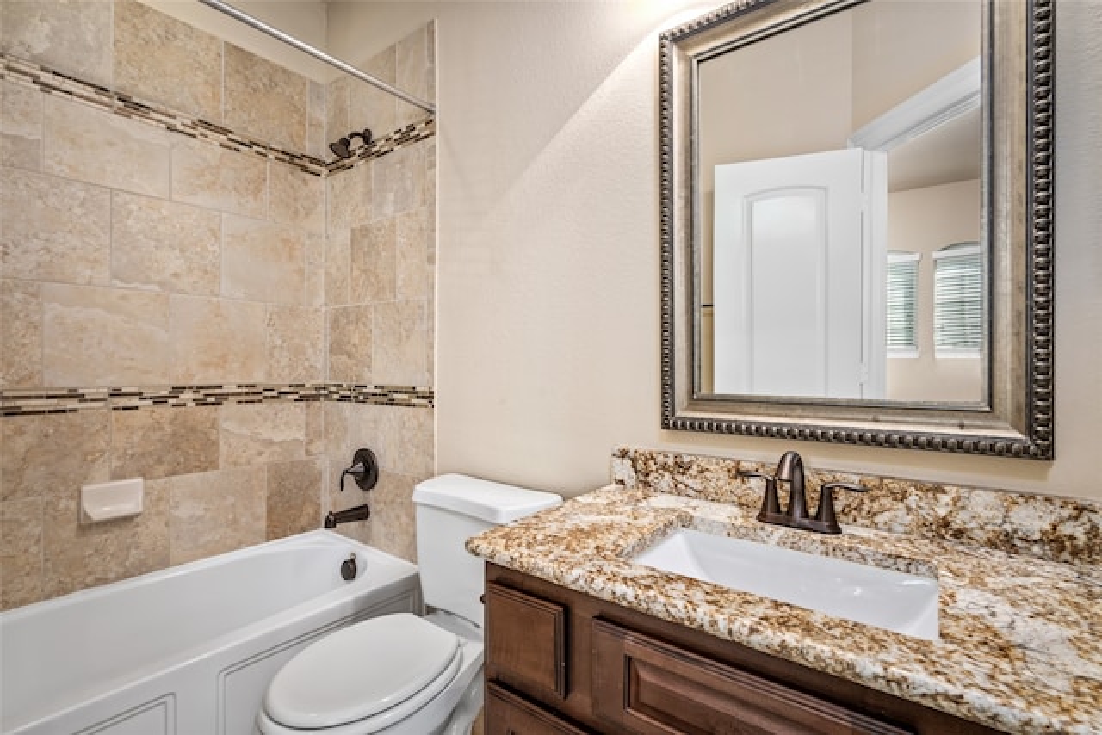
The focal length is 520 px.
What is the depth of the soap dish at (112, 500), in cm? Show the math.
Endpoints: (79, 505), (144, 495)
Real size ≈ 20.8 cm
Size in the image = √((144 - 79)² + (505 - 495)²) = 66 px
Distance = focal length · real size / size in the image = 520 · 20.8 / 66 = 163.9 cm
